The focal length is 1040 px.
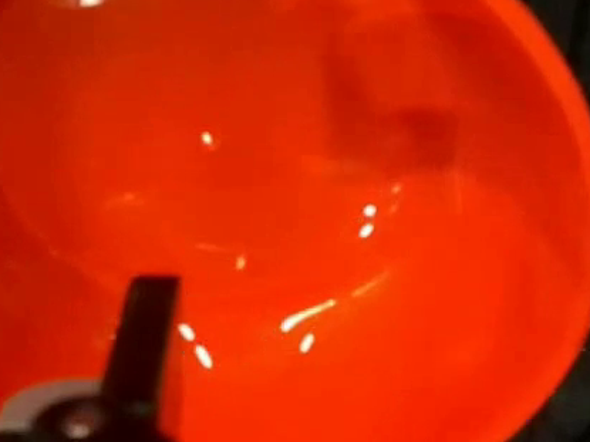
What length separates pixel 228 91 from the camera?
0.685ft

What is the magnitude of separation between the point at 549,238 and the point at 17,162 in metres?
0.109

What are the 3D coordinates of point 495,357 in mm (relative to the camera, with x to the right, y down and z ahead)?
(38, 26, 199)

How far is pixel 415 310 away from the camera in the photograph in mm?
215

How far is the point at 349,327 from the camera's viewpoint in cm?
22.4

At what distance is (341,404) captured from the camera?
0.218 meters

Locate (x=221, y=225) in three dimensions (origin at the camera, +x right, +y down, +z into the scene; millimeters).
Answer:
(-16, 1, 225)

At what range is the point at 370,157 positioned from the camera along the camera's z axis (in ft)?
0.697

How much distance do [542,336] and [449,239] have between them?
0.030m

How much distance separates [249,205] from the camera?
0.731ft

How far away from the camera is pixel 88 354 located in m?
0.221

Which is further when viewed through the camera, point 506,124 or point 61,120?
point 61,120

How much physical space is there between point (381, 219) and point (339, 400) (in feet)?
0.127

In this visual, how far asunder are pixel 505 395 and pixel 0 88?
115 millimetres

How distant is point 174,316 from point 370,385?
8.5 centimetres

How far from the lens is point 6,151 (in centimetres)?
21.5

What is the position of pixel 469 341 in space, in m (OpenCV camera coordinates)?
(0.034, 0.024, 0.204)

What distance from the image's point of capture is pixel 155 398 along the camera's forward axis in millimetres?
123

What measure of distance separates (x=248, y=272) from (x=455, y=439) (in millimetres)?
58
